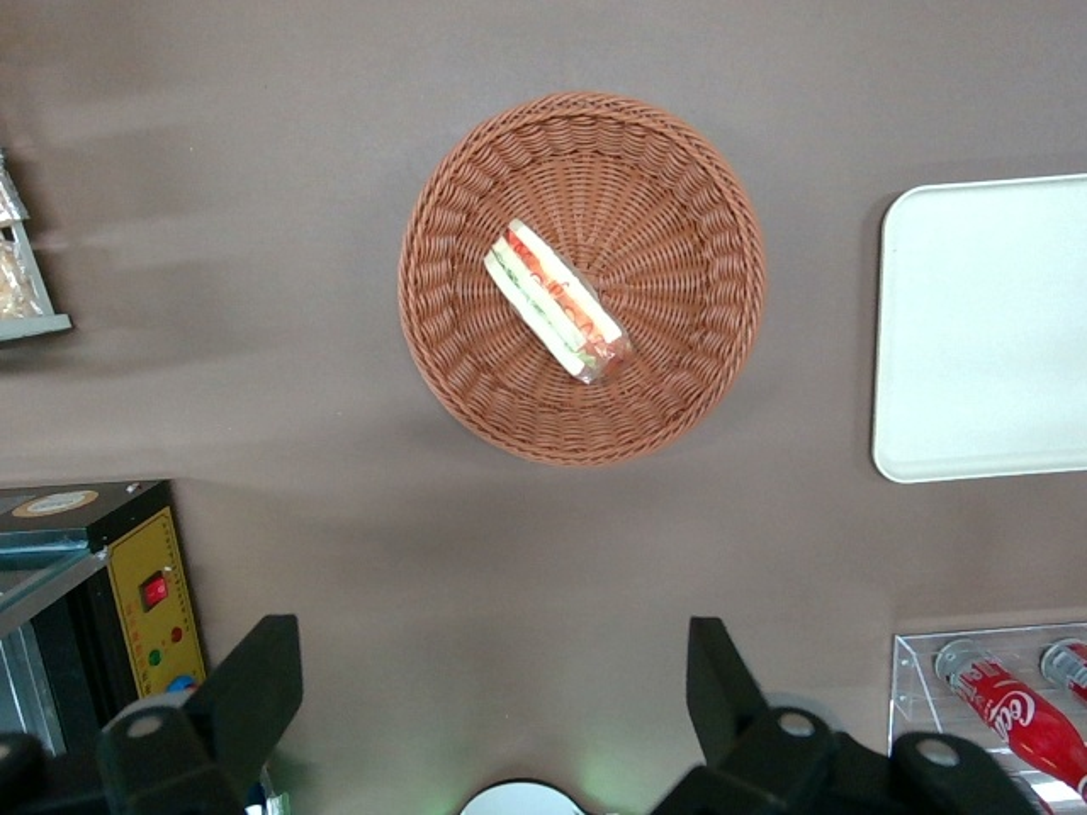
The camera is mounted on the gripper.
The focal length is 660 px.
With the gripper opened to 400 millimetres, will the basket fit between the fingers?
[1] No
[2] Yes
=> [2] Yes
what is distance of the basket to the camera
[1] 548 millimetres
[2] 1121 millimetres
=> [1] 548 millimetres
